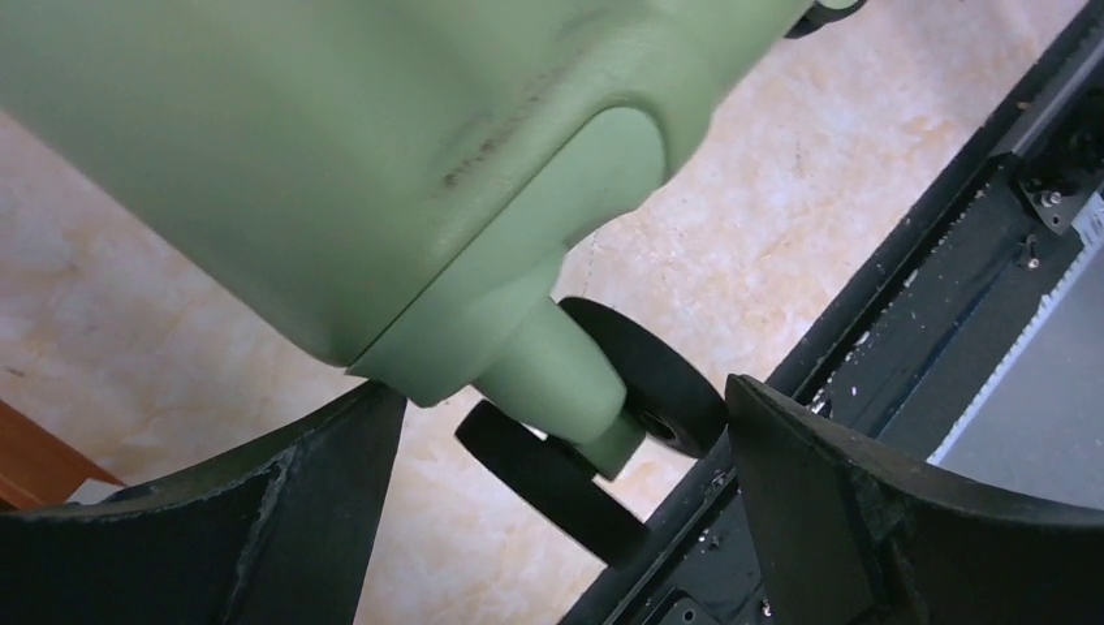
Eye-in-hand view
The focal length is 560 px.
I need the length of the black wheel at (534, 465). Tell me briefly.
Answer:
Approximately 4.9 cm.
how wide would u say the black wheel at (534, 465) is
Tell me briefly.
Answer:
My estimate is 1.4 cm.
distance camera the caster at (810, 26)
Tell me briefly.
Answer:
I'd say 38.1 cm.
